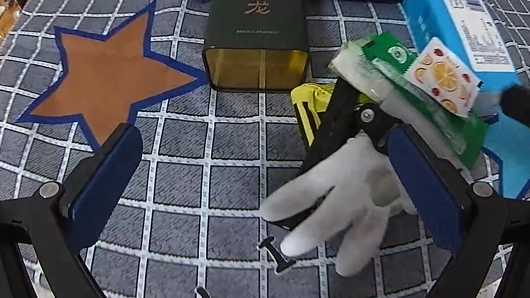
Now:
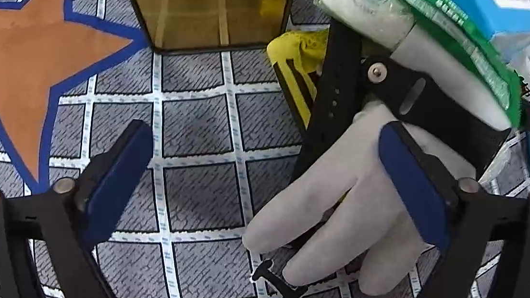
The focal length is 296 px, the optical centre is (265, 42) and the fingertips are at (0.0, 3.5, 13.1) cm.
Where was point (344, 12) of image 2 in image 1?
[348, 74]
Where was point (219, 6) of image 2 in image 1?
[260, 60]
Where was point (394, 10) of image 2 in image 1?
[381, 78]
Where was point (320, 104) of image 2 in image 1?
[320, 134]
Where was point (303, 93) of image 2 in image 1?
[311, 126]
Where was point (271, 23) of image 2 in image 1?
[295, 76]
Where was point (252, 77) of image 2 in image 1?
[278, 112]
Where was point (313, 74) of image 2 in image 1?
[320, 113]
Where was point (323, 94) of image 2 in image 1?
[323, 128]
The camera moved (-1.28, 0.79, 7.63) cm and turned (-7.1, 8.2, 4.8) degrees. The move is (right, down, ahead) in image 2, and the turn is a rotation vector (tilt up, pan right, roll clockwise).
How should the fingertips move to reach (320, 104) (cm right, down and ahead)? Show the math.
Same point in image 1: (320, 134)
Lens distortion: small
With the camera's turn undone = (320, 134) rotated by (7.1, -8.2, -4.8) degrees = (282, 91)
Disparity in x = 282 − 320 = -38 px
Pixels from centre = 282 − 265 = 17 px
Depth = (focal length × move right − pixels from centre × move ahead) / disparity = (296 × (-1.28) − 17 × 7.63) / (-38) = (-378.88 − 129.71) / (-38) = -508.59 / (-38) = 13.4 cm
Right of the camera = (x − centre x) × depth / focal length = (320 − 265) × 13.4 / 296 = 2.5 cm
Down from the camera = (y − centre y) × depth / focal length = (104 − 42) × 13.4 / 296 = 2.8 cm
Offset = (right, down, depth) − fingertips = (2.5, 2.8, 13.4) − (0.0, 3.5, 13.1) = (2.5, -0.7, 0.3) cm
Between the fingers? maybe
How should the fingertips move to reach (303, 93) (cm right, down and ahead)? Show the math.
Same point in image 1: (311, 126)
Lens distortion: small
With the camera's turn undone = (311, 126) rotated by (7.1, -8.2, -4.8) degrees = (273, 84)
Disparity in x = 273 − 303 = -30 px
Pixels from centre = 273 − 265 = 8 px
Depth = (focal length × move right − pixels from centre × move ahead) / disparity = (296 × (-1.28) − 8 × 7.63) / (-30) = (-378.88 − 61.04) / (-30) = -439.92 / (-30) = 14.7 cm
Right of the camera = (x − centre x) × depth / focal length = (303 − 265) × 14.7 / 296 = 1.9 cm
Down from the camera = (y − centre y) × depth / focal length = (93 − 42) × 14.7 / 296 = 2.5 cm
Offset = (right, down, depth) − fingertips = (1.9, 2.5, 14.7) − (0.0, 3.5, 13.1) = (1.9, -1.0, 1.6) cm
Between the fingers? no
